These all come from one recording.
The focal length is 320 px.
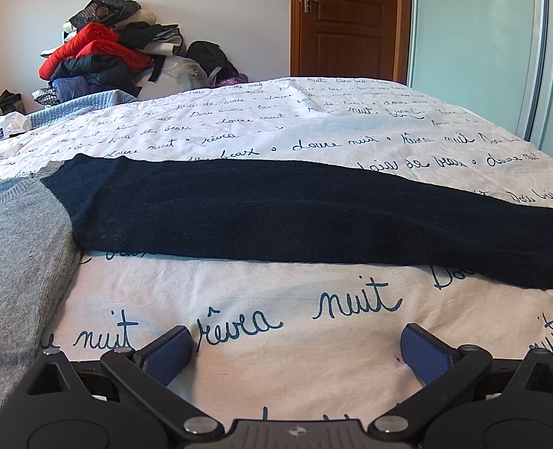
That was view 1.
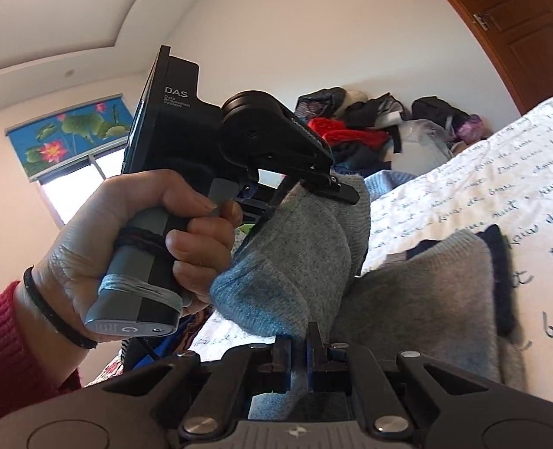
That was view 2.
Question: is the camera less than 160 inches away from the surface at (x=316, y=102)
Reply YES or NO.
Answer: YES

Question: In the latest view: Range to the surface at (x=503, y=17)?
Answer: The surface at (x=503, y=17) sits about 59.4 inches away.

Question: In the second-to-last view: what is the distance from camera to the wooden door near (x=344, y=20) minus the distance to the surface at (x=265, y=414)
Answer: About 77.6 inches further away.

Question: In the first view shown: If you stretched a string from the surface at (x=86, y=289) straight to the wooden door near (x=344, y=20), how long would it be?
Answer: About 100.8 inches, straight-line.

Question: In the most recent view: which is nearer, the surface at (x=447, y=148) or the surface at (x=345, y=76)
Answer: The closer one is the surface at (x=447, y=148).

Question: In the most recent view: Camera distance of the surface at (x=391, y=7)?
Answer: Approximately 74.9 inches.

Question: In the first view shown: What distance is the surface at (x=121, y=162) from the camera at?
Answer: 11.9 inches, roughly.

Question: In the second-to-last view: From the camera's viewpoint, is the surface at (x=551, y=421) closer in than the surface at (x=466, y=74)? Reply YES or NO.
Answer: YES

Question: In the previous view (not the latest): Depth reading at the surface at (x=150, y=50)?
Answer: Roughly 66.2 inches.

